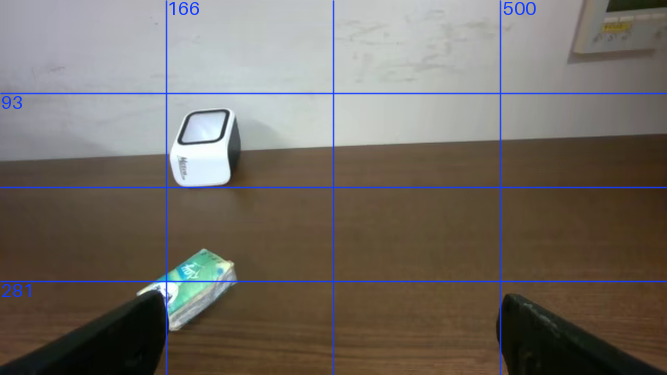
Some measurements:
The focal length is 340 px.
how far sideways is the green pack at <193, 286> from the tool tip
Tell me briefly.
Just about 12.6 centimeters left.
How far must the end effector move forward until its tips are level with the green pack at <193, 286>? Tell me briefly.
About 16.7 centimeters.
